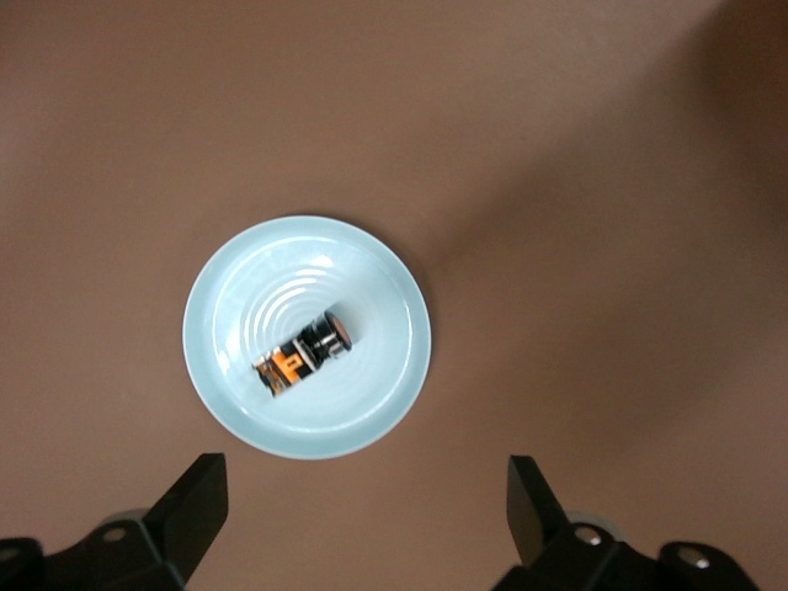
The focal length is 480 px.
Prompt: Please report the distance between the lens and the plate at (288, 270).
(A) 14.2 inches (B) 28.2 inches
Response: A

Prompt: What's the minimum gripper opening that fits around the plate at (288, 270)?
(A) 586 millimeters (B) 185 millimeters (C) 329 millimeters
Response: B

